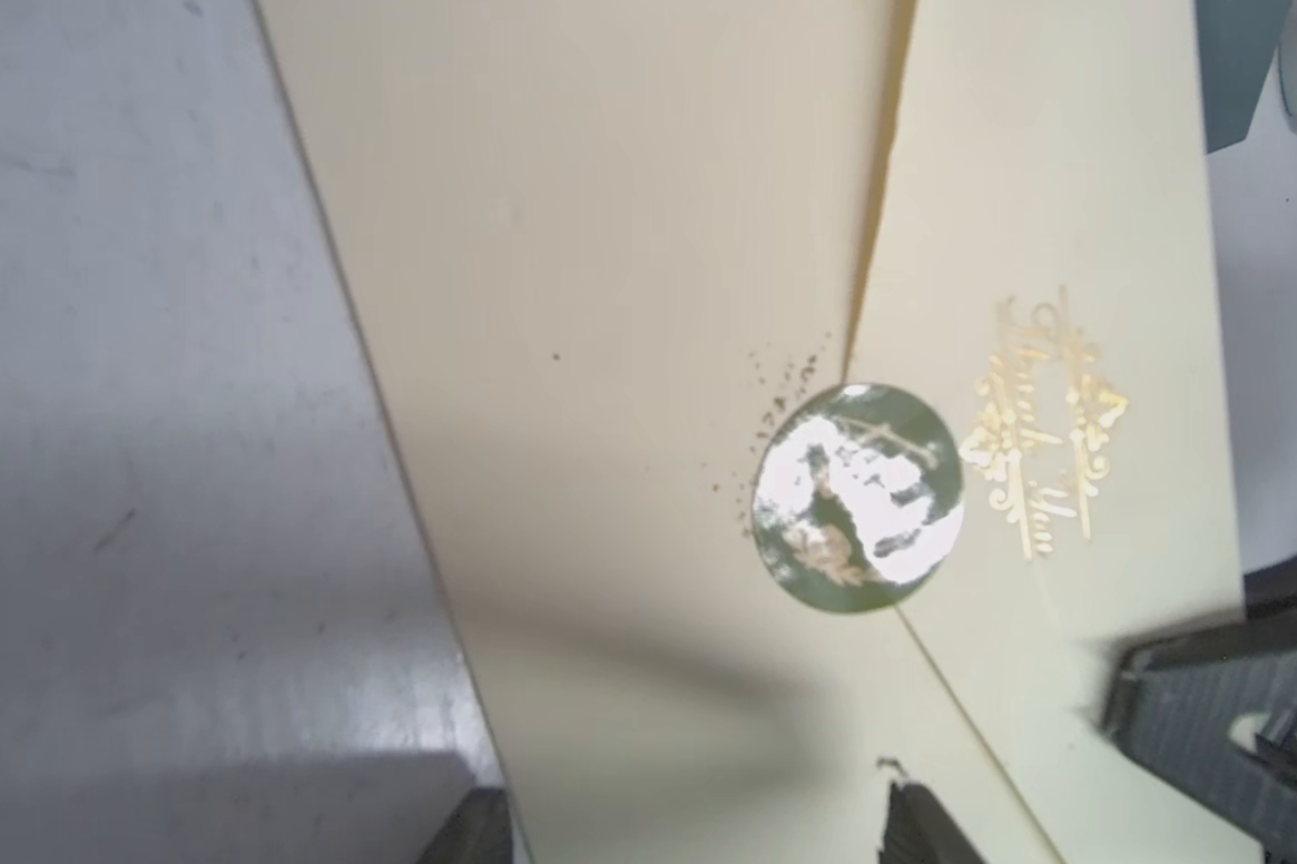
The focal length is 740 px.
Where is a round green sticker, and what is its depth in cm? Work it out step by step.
Location: (860, 468)
Opposite edges: (857, 384), (857, 611)
Size in the image = 611 - 384 = 227 px
True size ≈ 3.0 cm
Distance from the camera = focal length × true size / size in the image = 740 × 3.0 / 227 = 9.8 cm
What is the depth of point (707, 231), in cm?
9.6
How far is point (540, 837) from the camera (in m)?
0.10
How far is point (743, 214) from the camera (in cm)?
9.6
